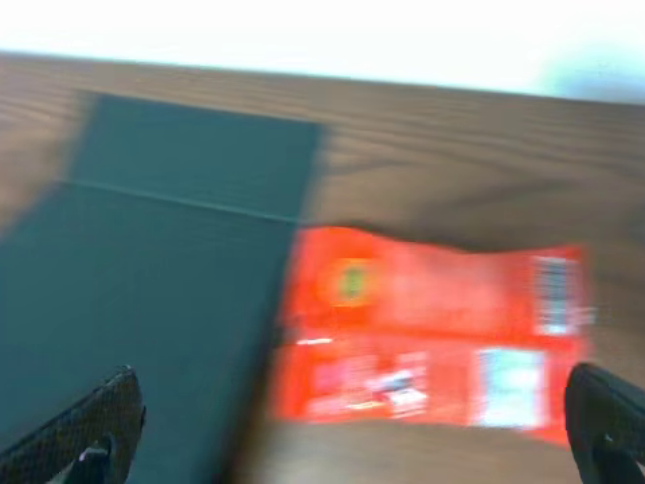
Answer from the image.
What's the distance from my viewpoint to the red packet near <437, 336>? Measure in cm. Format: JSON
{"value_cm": 23.7}
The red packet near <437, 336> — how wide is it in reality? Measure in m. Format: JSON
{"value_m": 0.100}
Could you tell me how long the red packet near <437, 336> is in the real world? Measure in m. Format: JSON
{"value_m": 0.171}
